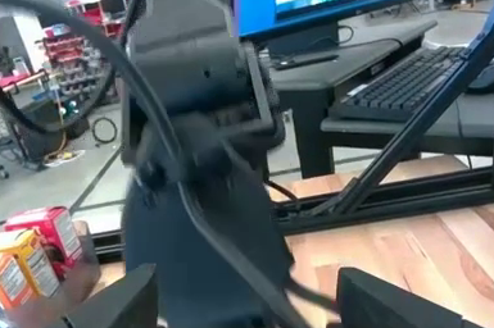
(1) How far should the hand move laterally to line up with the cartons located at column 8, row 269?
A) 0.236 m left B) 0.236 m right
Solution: A) 0.236 m left
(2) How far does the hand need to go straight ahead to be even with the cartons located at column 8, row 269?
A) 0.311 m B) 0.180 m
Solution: A) 0.311 m
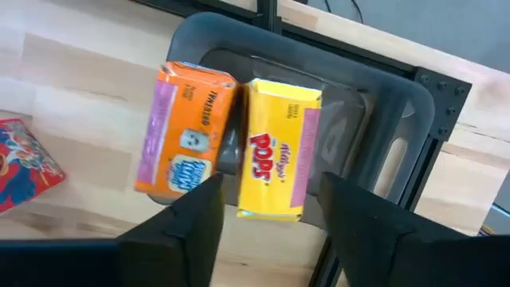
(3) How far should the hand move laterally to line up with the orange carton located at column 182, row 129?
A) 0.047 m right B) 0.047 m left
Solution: B) 0.047 m left
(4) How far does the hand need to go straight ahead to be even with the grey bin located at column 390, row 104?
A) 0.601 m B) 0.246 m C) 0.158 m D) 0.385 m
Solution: C) 0.158 m
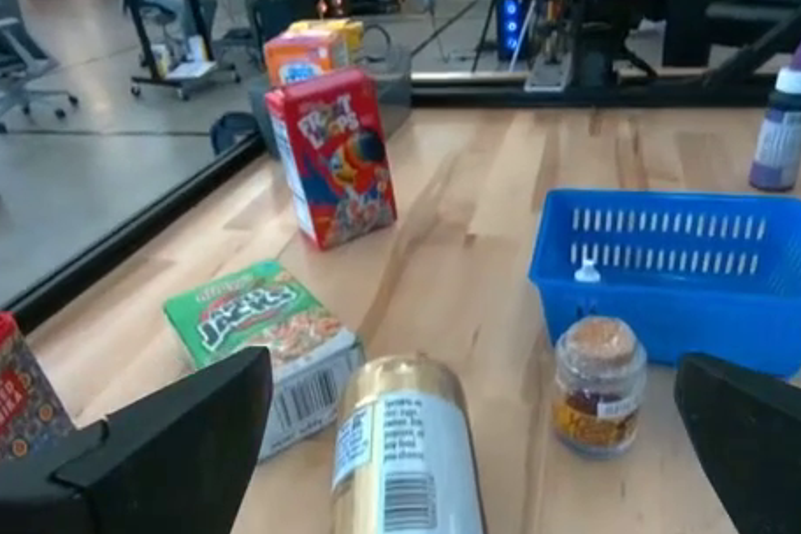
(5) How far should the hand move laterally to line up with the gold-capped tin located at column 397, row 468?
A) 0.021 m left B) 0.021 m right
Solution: A) 0.021 m left
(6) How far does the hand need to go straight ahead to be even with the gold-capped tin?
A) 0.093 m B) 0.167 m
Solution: A) 0.093 m
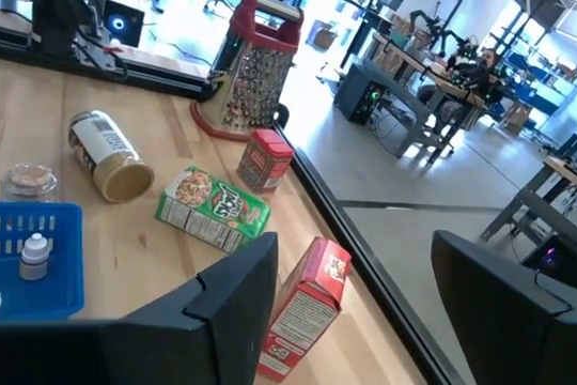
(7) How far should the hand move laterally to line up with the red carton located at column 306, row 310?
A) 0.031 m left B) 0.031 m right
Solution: A) 0.031 m left
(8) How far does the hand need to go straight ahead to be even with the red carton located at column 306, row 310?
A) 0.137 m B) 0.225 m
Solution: A) 0.137 m
